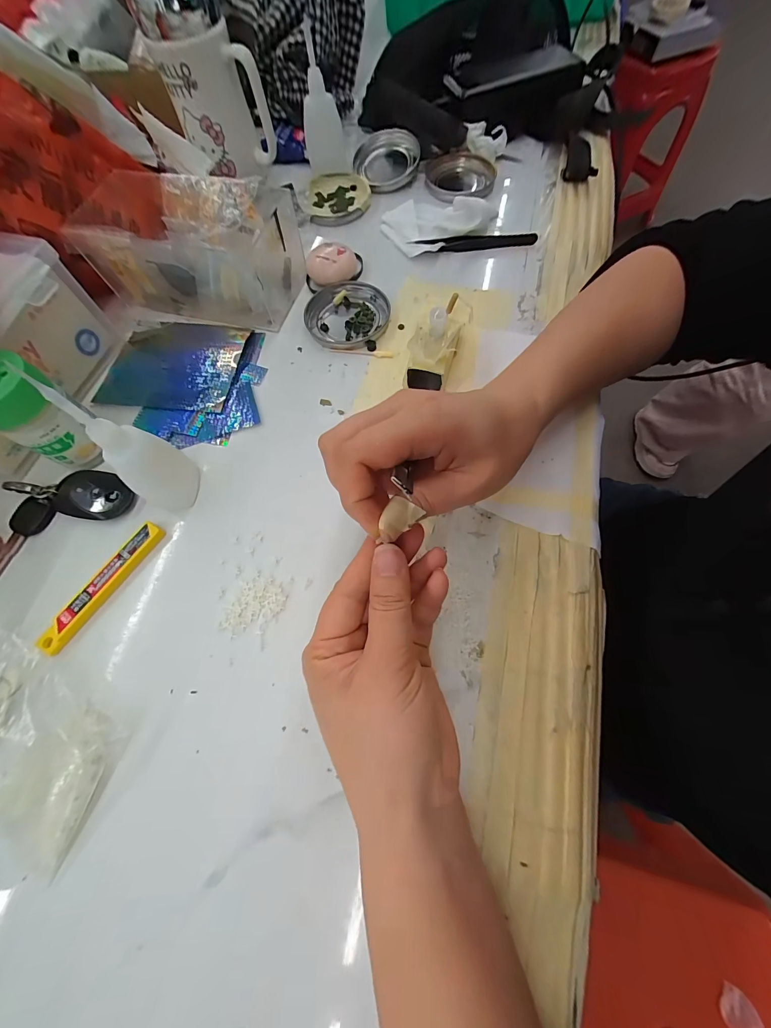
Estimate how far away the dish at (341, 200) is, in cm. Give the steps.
Endpoints: (303, 201), (370, 201)
Actual size ≈ 7.7 cm
Size in pixels = 370 - 303 = 67 px
Focal length ≈ 350 px
Distance from the camera = focal length × actual size / size in pixels = 350 × 7.7 / 67 = 40.2 cm
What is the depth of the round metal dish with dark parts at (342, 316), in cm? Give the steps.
Endpoints: (303, 315), (390, 315)
Actual size ≈ 8.2 cm
Size in pixels = 390 - 303 = 87 px
Distance from the camera = focal length × actual size / size in pixels = 350 × 8.2 / 87 = 33.0 cm
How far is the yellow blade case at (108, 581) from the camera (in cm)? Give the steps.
Endpoints: (158, 526), (42, 651)
Actual size ≈ 12.0 cm
Size in pixels = √((158 - 42)² + (651 - 526)²) = 171 px
Distance from the camera = focal length × actual size / size in pixels = 350 × 12.0 / 171 = 24.6 cm
